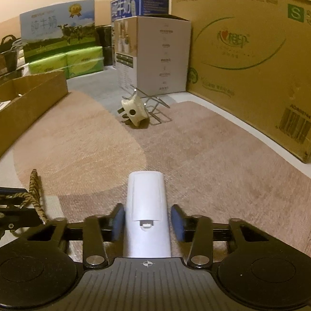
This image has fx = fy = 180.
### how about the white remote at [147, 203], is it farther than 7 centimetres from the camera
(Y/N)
Y

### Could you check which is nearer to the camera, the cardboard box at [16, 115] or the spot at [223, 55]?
cardboard box at [16, 115]

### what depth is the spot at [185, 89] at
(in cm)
41.7

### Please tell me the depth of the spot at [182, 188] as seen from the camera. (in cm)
18.9

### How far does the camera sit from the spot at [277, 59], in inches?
8.3

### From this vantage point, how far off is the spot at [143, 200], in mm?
140

